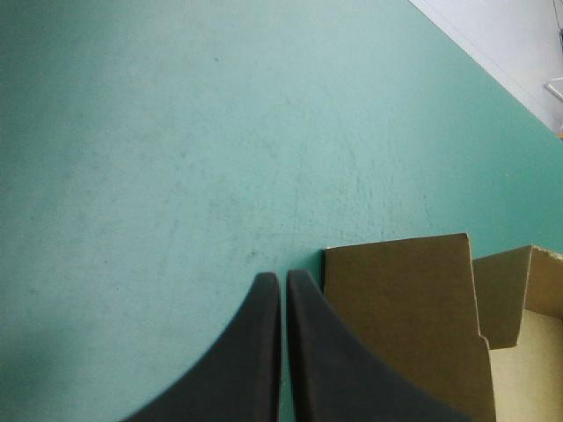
depth at pixel (x=144, y=320): 231 millimetres
proximity winner pixel (x=231, y=69) vs pixel (x=506, y=173): Pixel (x=231, y=69)
distance camera to pixel (x=208, y=69): 313 millimetres
camera-to-pixel (x=422, y=288) distance: 250 millimetres
camera depth of pixel (x=287, y=105): 352 millimetres
pixel (x=349, y=207) camera distance: 358 millimetres
